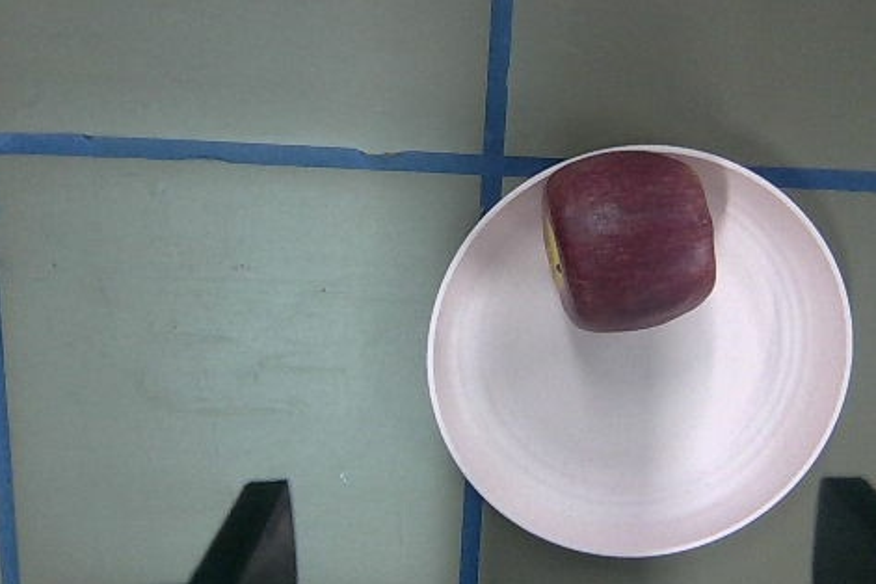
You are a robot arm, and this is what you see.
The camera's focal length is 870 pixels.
Swinging the camera left or right would put the apple closer to the centre of view. Which is it? Answer: right
To move the plate located at (625, 443) closer to the middle of the picture, which way would it have to go, left or right? Answer: left
If you kept only the pixel columns with index below width / 2, would the apple still be visible? Answer: no
